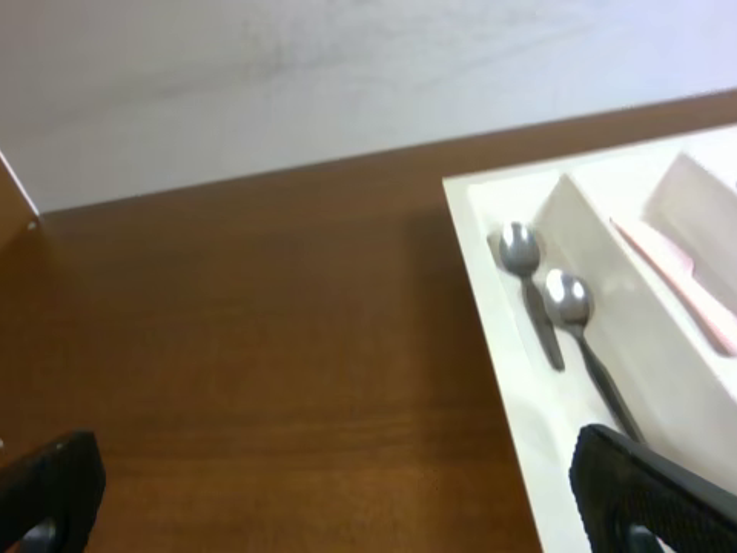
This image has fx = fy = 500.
* **the spot at column 575, row 532 vs the spot at column 527, row 200 closest:** The spot at column 575, row 532.
* **depth excess of the spot at column 99, row 281 over the spot at column 122, row 441:** 17.3 centimeters.
* **the spot at column 240, row 23 depth:** 52.9 centimeters.
* **depth to the spot at column 267, row 509:** 26.2 centimeters.
* **the spot at column 650, row 437 depth estimate:** 25.6 centimeters.
* **Euclidean distance the spot at column 99, row 281 to the spot at column 650, row 437:** 48.3 centimeters.
* **line length the spot at column 122, row 441 to the spot at column 527, row 200:** 34.0 centimeters.
